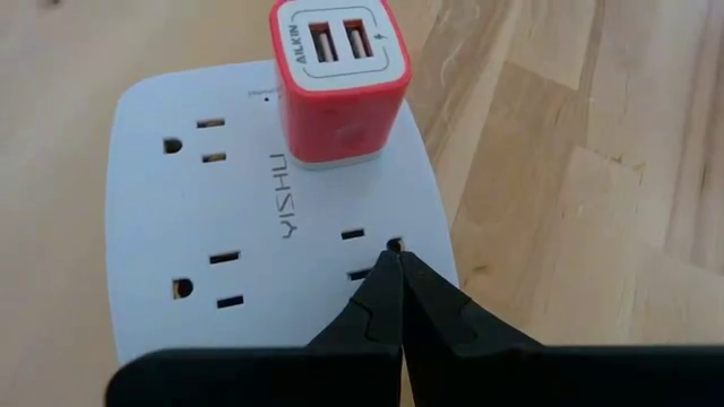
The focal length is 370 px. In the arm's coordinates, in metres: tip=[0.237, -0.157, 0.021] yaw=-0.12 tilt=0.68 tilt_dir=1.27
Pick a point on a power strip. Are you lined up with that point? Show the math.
Power strip: pixel (194, 215)
Spot straight below the gripper: (371, 288)
Gap right in the image ≈ -0.061 m
Gap up in the image ≈ 0.017 m
Image right, in the arm's axes = (cos(yaw), sin(yaw)) = (cos(-0.12), sin(-0.12)) = (0.993, -0.120)
Image up, in the arm's axes = (-sin(yaw), cos(yaw)) = (0.120, 0.993)
Move = gap right * image right + gap up * image up = -0.061 * (0.993, -0.120) + 0.017 * (0.120, 0.993) = (-0.059, 0.024) m
Target = tip + move = (0.237, -0.157) + (-0.059, 0.024) = (0.178, -0.133) m
Distance to move = sqrt((-0.059)^2 + 0.024^2) = 0.064 m
Lined up (within 0.02 m)? 0.064 >= 0.02, so no
